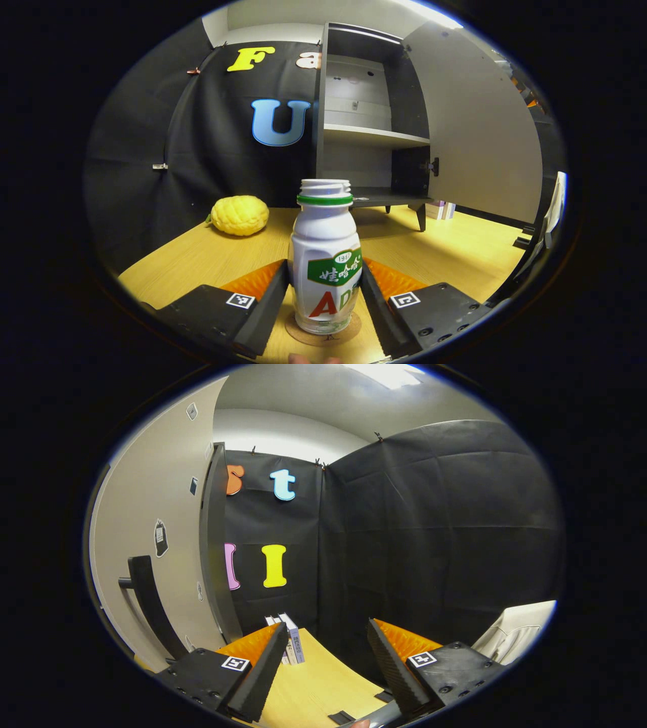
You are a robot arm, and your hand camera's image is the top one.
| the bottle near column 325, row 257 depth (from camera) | 3.6 inches. |
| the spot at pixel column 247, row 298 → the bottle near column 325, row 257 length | 2.3 inches. |
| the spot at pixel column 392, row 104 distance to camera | 25.8 inches. |
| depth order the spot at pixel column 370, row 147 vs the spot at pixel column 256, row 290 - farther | The spot at pixel column 370, row 147. |
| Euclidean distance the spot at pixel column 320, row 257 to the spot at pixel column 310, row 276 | 0.8 inches. |
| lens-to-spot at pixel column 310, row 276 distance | 3.6 inches. |
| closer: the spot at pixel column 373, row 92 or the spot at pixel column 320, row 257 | The spot at pixel column 320, row 257. |
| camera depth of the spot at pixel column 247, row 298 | 2.5 inches. |
